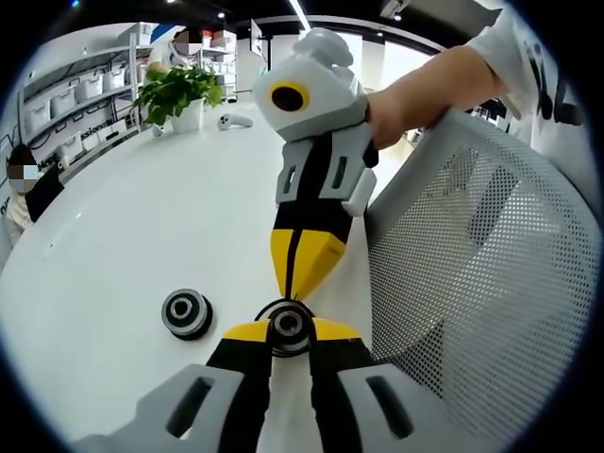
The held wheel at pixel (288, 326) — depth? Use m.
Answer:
0.129 metres
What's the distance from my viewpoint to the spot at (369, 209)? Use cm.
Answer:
26.7 centimetres
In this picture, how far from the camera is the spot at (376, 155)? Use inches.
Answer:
5.2 inches
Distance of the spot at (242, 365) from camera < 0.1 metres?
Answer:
yes
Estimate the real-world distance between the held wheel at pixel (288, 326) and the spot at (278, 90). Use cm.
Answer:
16.1 centimetres
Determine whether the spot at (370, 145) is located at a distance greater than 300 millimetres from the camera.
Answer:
no
